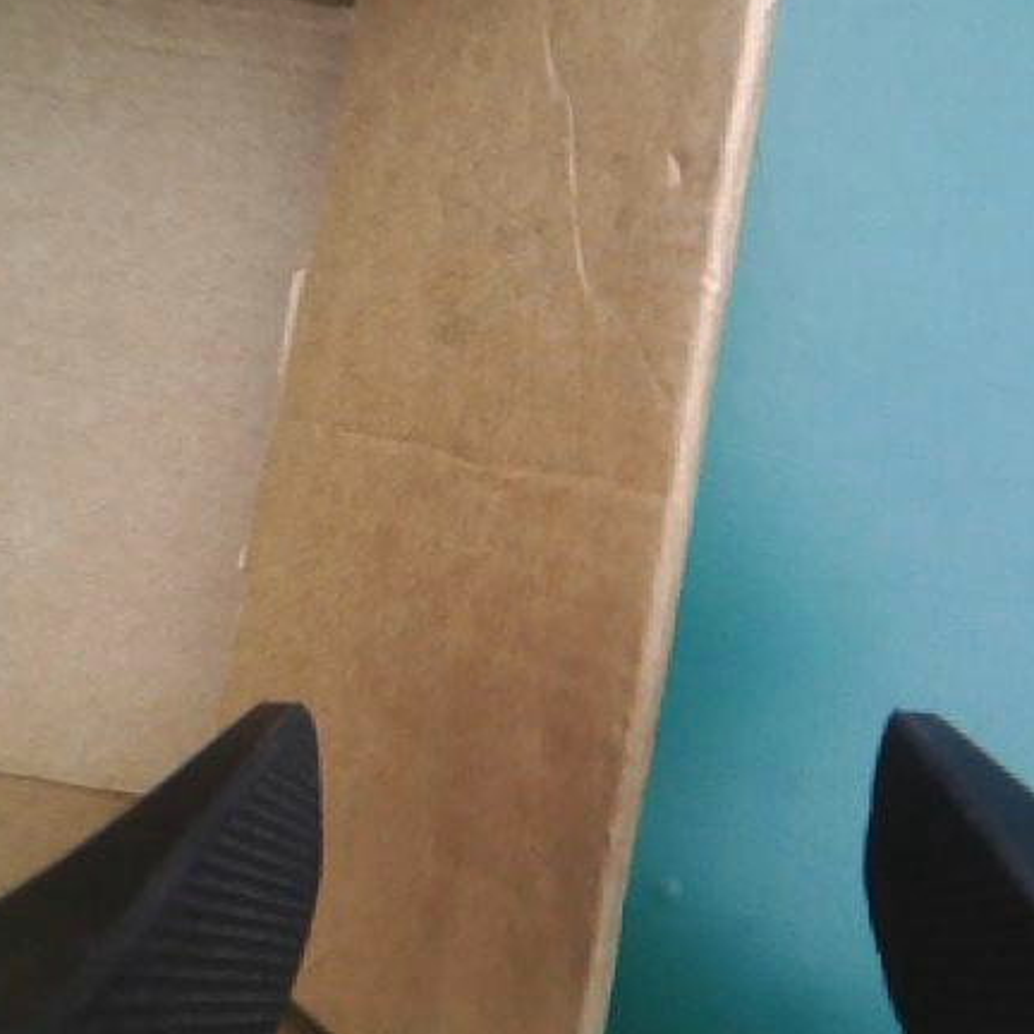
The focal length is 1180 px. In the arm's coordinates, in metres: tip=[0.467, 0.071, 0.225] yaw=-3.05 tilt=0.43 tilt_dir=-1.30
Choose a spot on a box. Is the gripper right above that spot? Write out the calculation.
Box: pixel (108, 297)
Going straight down, the gripper lands at: (598, 777)
Error right in the picture ≈ -0.115 m
Error up in the picture ≈ 0.078 m
Picture right, in the arm's axes = (cos(yaw), sin(yaw)) = (cos(-3.05), sin(-3.05)) = (-0.996, -0.091)
Picture up, in the arm's axes = (-sin(yaw), cos(yaw)) = (0.091, -0.996)
Move = error right * picture right + error up * picture up = -0.115 * (-0.996, -0.091) + 0.078 * (0.091, -0.996) = (0.122, -0.067) m
Target = tip + move = (0.467, 0.071) + (0.122, -0.067) = (0.589, 0.004) m
Distance to move = sqrt(0.122^2 + (-0.067)^2) = 0.139 m
Lined up (within 0.02 m)? 0.139 >= 0.02, so no
